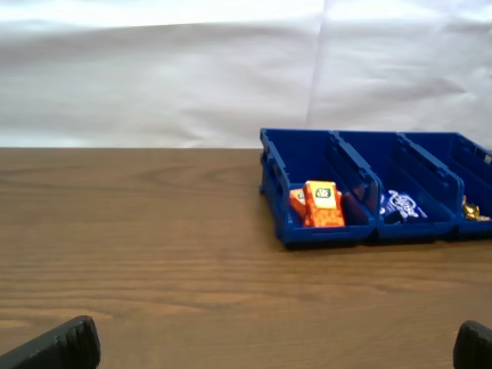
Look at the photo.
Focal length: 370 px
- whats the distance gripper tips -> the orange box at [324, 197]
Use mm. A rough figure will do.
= 325
